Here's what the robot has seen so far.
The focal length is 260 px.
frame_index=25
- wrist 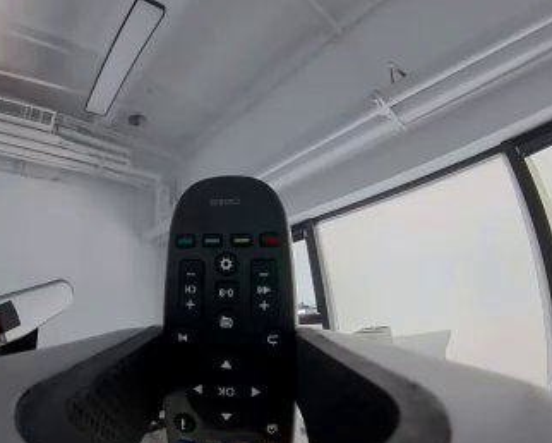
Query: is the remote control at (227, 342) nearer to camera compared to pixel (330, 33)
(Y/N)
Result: Y.
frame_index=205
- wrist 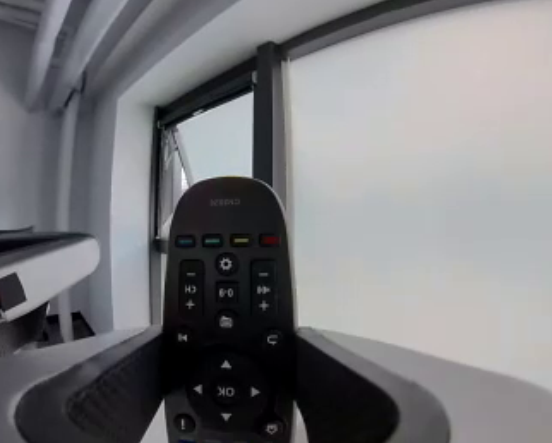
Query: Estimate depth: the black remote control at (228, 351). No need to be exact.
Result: 0.1 metres from the camera.
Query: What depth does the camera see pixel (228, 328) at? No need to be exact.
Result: Its depth is about 0.1 metres.
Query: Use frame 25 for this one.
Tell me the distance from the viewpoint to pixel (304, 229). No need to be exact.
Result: Depth: 2.4 metres.
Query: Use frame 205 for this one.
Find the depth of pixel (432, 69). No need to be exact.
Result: 0.6 metres or so.
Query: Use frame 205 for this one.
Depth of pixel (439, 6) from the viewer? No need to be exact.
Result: About 0.6 metres.
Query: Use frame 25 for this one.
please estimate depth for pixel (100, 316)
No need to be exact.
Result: Around 2.4 metres.
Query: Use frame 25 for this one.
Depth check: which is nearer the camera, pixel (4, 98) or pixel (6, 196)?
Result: Should be pixel (4, 98).
